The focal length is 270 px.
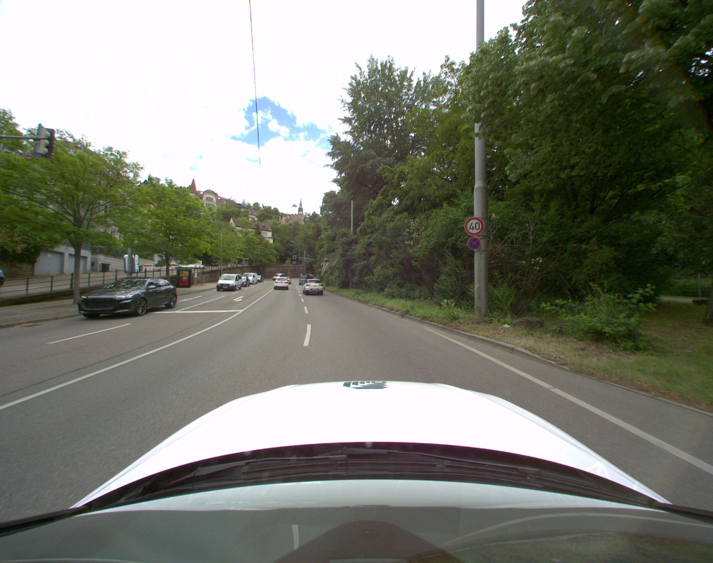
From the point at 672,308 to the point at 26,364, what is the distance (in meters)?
18.1

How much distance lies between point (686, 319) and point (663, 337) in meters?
3.68

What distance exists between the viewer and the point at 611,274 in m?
8.89

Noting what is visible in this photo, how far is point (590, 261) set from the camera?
8.50 meters

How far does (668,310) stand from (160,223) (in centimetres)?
3006

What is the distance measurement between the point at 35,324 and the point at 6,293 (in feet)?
33.8

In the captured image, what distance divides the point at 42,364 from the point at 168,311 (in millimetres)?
9198

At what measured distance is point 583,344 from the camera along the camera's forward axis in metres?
5.36

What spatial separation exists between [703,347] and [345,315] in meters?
9.82

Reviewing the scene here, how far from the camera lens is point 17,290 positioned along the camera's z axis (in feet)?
55.5

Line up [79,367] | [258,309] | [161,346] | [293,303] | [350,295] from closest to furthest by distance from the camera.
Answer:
[79,367], [161,346], [258,309], [293,303], [350,295]

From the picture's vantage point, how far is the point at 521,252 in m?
10.8

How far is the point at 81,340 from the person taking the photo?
739 cm

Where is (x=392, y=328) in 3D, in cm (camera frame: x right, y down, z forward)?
(100, 152, 845)

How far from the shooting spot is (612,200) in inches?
544

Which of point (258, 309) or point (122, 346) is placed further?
point (258, 309)

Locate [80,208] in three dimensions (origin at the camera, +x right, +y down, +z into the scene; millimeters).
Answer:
(-15515, -3874, 14712)

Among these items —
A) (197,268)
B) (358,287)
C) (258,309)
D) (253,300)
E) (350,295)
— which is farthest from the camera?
(197,268)

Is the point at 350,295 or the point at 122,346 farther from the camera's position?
the point at 350,295

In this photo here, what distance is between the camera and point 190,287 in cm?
3197

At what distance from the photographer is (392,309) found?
39.9 feet

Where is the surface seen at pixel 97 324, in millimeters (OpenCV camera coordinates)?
(-9940, 1664, 10051)
